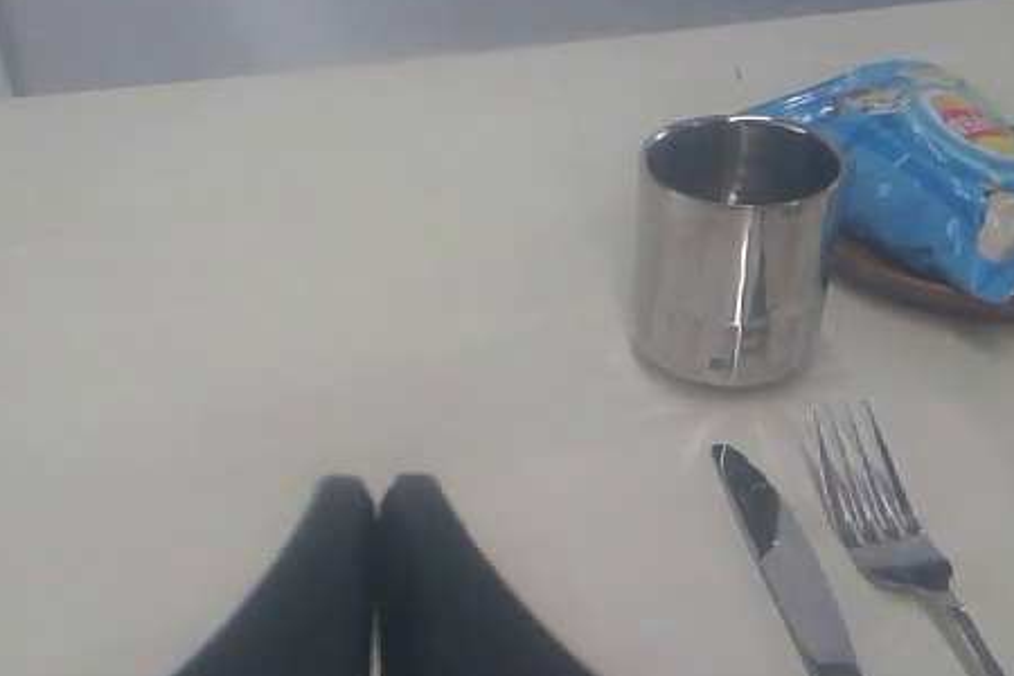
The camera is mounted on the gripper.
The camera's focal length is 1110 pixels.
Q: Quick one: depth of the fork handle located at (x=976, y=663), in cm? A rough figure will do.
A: around 31 cm
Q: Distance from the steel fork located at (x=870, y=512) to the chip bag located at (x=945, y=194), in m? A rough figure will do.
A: around 0.14 m
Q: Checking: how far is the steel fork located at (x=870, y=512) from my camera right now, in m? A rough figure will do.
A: around 0.35 m
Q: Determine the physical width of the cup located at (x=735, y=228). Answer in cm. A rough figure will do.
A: around 6 cm
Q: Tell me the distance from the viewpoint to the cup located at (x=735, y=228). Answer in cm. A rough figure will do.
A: around 37 cm
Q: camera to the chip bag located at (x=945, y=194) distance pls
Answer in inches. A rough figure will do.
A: around 16 in
